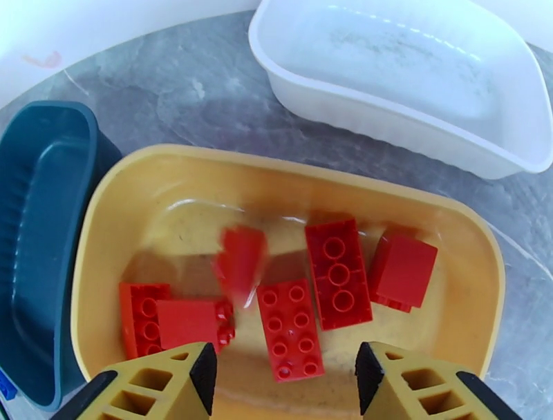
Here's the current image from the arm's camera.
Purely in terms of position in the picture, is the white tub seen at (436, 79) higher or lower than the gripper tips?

Higher.

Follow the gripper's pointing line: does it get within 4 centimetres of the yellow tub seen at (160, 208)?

No.

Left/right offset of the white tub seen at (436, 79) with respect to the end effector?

13.5 centimetres right.

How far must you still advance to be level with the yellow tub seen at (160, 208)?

10.8 centimetres.

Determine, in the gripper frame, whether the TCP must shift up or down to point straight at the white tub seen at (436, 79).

Up.

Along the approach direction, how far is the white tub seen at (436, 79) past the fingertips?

18.8 centimetres.

